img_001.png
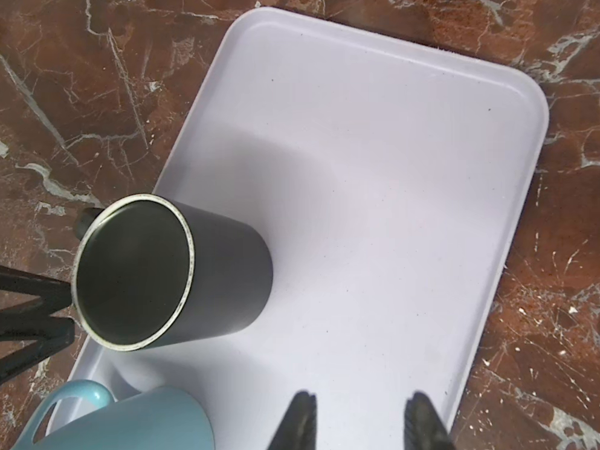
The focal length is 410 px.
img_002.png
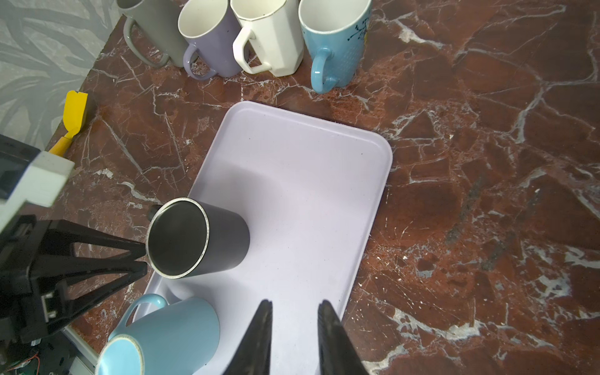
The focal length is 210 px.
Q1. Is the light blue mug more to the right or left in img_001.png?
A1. Left.

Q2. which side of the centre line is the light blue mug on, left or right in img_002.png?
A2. Left.

